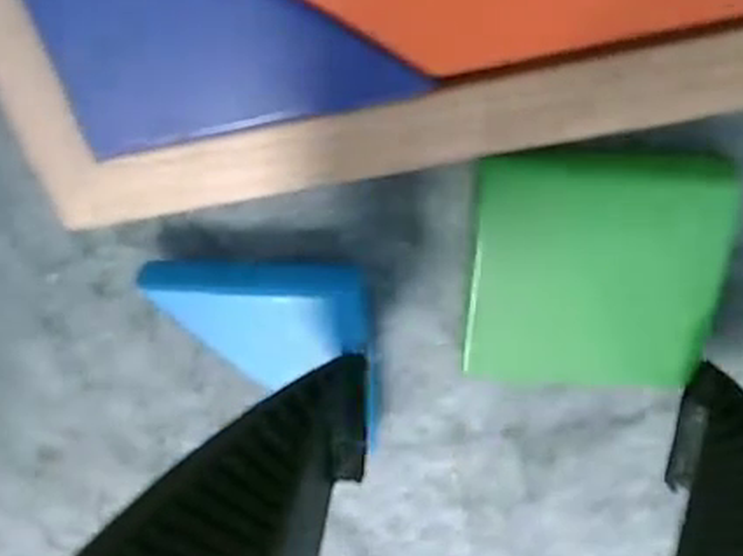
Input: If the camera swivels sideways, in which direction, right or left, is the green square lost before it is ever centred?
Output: left
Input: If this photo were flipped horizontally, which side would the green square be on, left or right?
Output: left
